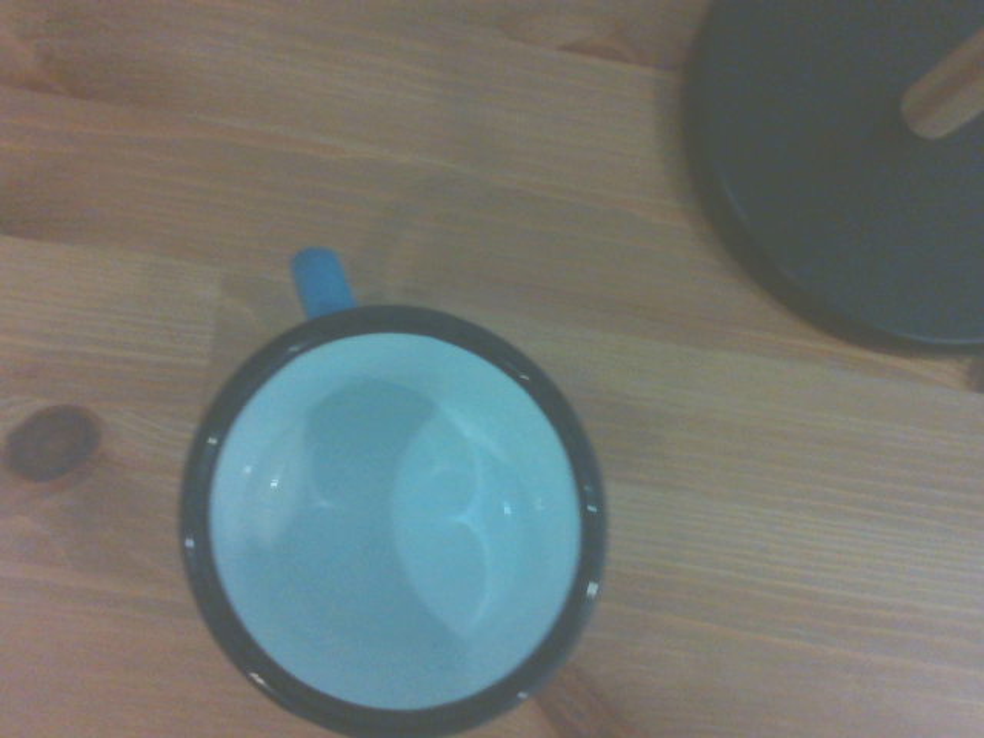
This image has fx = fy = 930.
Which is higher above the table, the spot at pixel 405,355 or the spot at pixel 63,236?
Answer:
The spot at pixel 405,355
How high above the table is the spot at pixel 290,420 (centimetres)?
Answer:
~6.8 cm
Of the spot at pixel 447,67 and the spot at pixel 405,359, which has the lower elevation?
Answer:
The spot at pixel 447,67
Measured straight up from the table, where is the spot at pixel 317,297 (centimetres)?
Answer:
~6.3 cm
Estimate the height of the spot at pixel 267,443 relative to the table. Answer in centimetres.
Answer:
~6.9 cm
